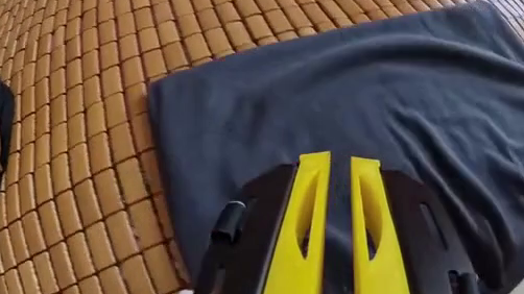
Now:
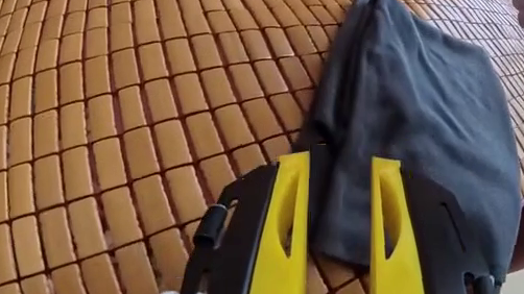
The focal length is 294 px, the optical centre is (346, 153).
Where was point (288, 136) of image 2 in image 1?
hidden
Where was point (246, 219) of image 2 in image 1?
on the gripper
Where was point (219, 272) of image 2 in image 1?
on the gripper
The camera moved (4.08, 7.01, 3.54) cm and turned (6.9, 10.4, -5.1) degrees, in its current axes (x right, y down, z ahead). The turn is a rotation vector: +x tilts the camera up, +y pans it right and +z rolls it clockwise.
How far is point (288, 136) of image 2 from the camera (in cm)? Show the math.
Match in image 1: hidden, so can't triangulate
Depth ≈ 23.3 cm
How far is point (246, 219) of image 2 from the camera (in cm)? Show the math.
Match in image 1: it moves with the camera, so can't triangulate
Depth ≈ 8.6 cm
